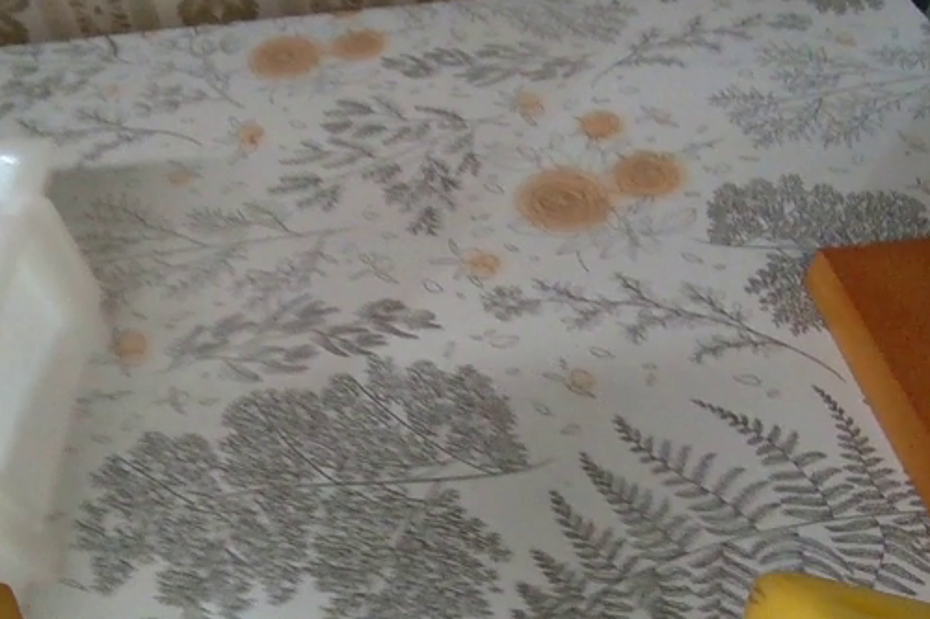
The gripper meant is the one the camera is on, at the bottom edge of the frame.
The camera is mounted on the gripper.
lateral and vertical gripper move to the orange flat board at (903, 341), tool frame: 7.1 in to the right / 1.3 in down.
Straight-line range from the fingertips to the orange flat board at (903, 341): 9.4 in.
